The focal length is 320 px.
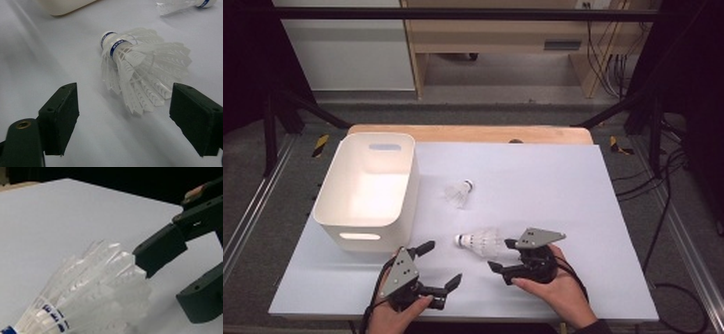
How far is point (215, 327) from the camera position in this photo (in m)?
0.253

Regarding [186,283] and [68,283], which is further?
[186,283]

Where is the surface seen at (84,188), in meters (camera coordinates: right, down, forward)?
(-0.053, -0.117, 0.615)

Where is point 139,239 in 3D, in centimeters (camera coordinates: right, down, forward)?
(3.4, -1.3, 40.4)

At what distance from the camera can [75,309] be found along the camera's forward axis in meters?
0.193

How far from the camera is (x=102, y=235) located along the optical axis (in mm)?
409

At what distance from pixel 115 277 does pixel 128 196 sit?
1.279 feet

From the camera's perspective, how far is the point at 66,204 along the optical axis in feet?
1.678

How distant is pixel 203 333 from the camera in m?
0.245

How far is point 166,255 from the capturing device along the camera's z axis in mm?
255

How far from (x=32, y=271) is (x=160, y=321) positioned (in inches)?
5.19

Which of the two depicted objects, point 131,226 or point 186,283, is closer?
point 186,283

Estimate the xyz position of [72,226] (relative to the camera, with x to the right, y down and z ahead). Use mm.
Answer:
(-53, -32, 428)

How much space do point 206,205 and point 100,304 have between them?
114 millimetres

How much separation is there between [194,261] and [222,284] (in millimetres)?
175

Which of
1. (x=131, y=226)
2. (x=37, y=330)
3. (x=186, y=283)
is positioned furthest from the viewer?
(x=131, y=226)

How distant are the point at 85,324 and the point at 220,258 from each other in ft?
0.741

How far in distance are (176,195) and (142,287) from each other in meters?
1.020

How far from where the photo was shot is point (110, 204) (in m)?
0.529

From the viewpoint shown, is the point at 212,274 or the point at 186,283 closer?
the point at 212,274

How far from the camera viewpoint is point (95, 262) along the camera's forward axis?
211 mm

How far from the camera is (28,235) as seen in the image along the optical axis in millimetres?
388

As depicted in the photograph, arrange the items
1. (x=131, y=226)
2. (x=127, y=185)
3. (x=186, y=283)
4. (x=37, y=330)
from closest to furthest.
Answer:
(x=37, y=330)
(x=186, y=283)
(x=131, y=226)
(x=127, y=185)
